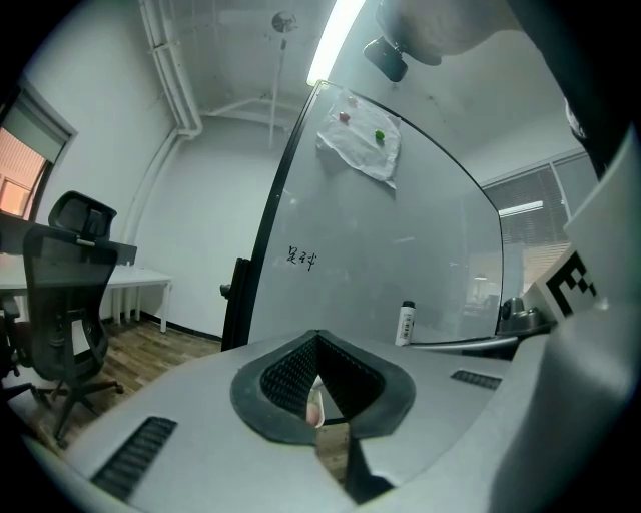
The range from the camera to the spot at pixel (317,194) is 26cm.
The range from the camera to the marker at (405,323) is 13cm.
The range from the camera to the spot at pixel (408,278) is 30cm.
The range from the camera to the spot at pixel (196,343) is 142cm.
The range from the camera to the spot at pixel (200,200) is 170cm.
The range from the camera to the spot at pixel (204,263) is 169cm.
